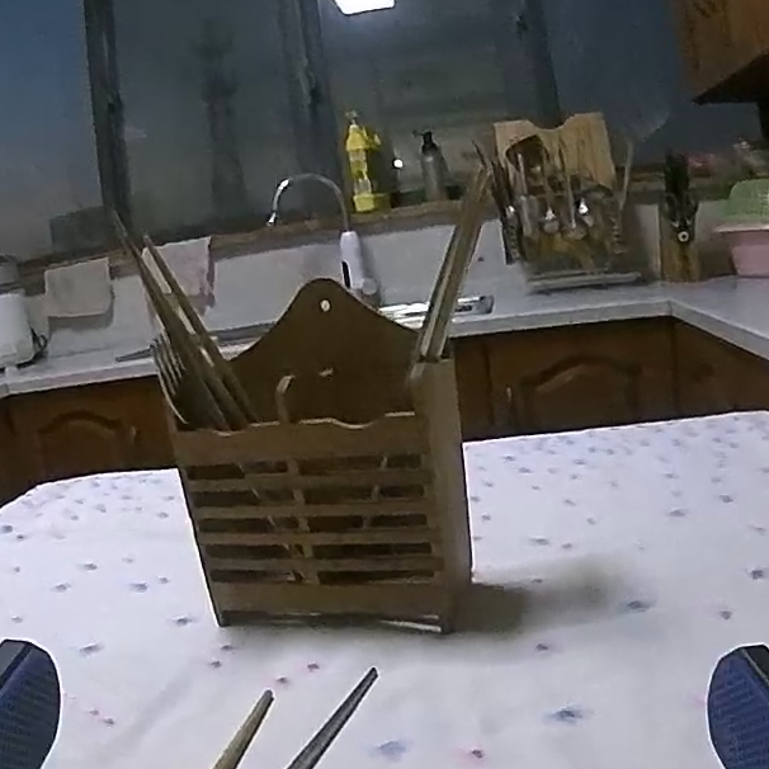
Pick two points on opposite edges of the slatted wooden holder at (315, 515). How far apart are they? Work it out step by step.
Physical size ≈ 18.9 cm
Edges: (303, 288), (333, 617)
Size in the image = sqrt((333 - 303)^2 + (617 - 288)^2) = 330 px
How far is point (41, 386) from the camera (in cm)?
162.1
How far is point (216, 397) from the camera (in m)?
0.447
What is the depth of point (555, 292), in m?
1.755
